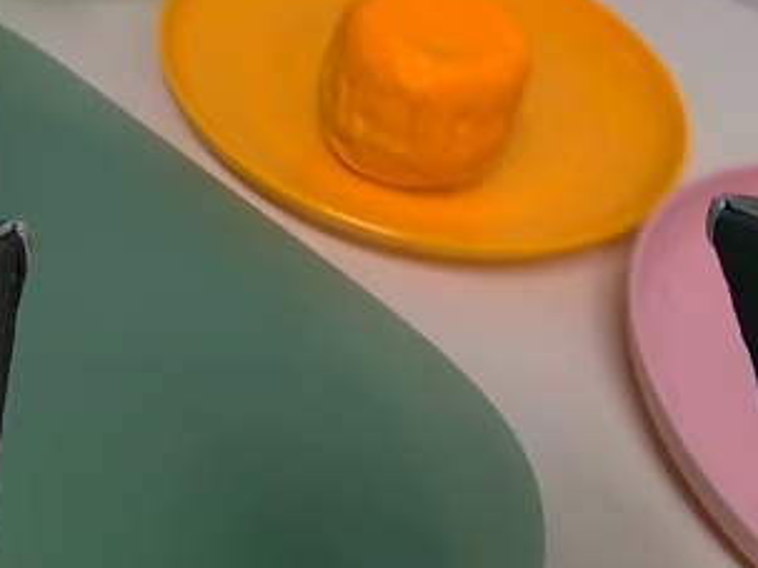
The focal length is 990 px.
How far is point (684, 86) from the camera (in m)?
0.424
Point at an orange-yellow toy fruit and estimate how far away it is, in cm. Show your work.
Pixel: (429, 66)
Opposite edges: (330, 54), (516, 112)
Span in the image = sqrt((516 - 330)^2 + (112 - 54)^2) = 195 px
Real span ≈ 6.4 cm
Distance = focal length * real span / span in the image = 990 * 6.4 / 195 = 32.5 cm
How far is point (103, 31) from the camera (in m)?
0.382
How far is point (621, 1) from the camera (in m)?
0.478
